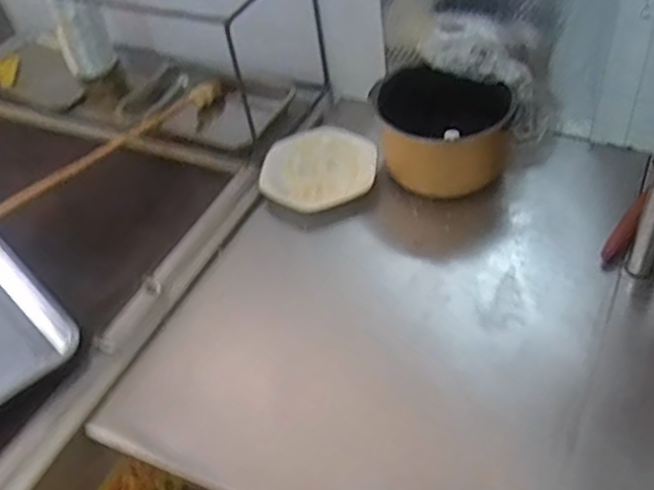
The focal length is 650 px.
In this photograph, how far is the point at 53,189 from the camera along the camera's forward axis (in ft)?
3.684

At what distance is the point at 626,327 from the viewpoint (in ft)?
2.824

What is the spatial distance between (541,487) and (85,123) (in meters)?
1.018

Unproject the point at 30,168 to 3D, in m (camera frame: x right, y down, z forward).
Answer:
(-0.527, -0.136, 1.231)

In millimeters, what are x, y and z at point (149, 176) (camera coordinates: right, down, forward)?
(-301, -117, 1162)

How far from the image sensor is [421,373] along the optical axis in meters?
0.896

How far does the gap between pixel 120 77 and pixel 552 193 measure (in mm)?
817

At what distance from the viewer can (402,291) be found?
0.961 metres

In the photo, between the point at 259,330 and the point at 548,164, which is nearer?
the point at 259,330

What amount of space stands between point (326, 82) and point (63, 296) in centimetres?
60.9

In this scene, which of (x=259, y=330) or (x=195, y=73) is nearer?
(x=259, y=330)

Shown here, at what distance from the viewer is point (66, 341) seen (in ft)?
3.032

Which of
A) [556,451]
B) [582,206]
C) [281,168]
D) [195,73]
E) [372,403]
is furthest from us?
[195,73]

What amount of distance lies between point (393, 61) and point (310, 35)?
0.164m

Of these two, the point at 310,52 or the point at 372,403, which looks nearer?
the point at 372,403

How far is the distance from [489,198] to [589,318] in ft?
0.868

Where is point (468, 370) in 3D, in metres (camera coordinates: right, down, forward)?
(0.194, 0.172, 0.869)

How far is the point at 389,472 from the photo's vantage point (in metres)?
0.863

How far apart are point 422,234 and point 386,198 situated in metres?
0.107

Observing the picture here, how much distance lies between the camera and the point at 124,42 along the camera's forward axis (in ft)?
4.517

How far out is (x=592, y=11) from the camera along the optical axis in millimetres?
923

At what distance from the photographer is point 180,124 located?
1.217 m

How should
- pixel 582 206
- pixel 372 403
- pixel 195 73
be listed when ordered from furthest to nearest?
pixel 195 73, pixel 582 206, pixel 372 403
